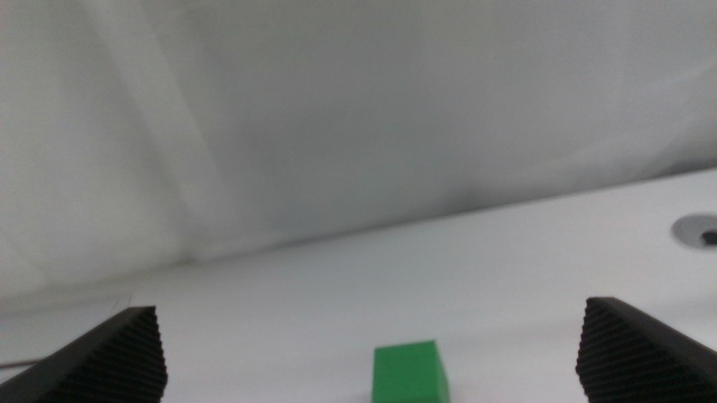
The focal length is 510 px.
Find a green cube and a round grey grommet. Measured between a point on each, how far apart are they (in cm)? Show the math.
Green cube: at (409, 375), depth ≈ 36.2 cm
Round grey grommet: at (696, 227), depth ≈ 47.6 cm
Gap in the image plane ≈ 29.9 cm
Depth gap = 47.6 − 36.2 = 11.4 cm
Total distance = √(gap in the image plane² + depth gap²) = √(29.9² + 11.4²) = 32.0 cm
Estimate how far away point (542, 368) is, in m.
0.400
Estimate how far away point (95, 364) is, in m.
0.091
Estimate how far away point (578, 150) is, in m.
0.580
